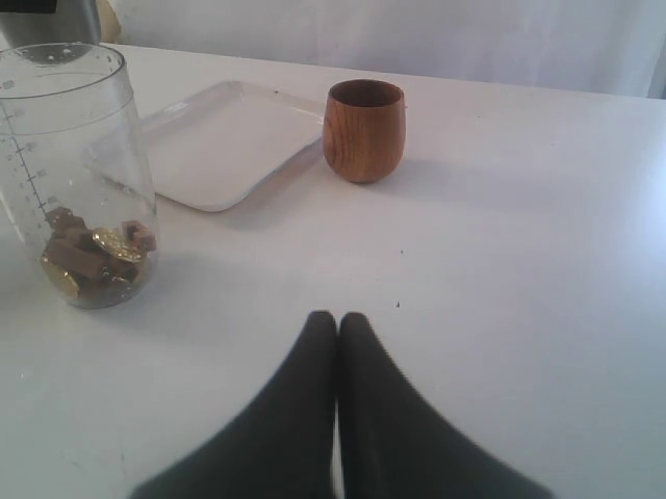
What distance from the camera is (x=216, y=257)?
0.39 meters

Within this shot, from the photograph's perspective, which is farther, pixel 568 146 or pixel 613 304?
pixel 568 146

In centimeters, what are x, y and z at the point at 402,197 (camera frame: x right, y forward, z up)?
(6.3, 45.9, 2.7)

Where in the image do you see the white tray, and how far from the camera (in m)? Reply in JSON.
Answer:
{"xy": [224, 146], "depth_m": 0.523}

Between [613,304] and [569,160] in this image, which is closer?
[613,304]

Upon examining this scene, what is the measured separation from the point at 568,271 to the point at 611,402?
0.372 ft

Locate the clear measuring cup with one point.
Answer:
(73,156)

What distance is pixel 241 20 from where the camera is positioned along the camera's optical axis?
2.508ft

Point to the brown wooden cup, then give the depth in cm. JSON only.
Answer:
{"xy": [363, 129], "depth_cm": 43.4}

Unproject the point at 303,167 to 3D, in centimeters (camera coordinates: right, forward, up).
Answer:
(-2.8, 49.9, 5.8)

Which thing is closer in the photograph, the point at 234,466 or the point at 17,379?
the point at 234,466

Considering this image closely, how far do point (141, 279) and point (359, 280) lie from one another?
149mm

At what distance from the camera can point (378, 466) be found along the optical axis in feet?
0.20

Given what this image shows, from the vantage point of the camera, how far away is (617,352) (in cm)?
31.6

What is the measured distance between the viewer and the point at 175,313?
0.34 m

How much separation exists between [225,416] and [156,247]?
0.429ft

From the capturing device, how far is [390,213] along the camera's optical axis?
437 millimetres

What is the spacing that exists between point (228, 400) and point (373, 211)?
8.31 inches

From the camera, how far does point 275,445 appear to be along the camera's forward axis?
0.07m

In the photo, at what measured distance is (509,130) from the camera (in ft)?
1.89
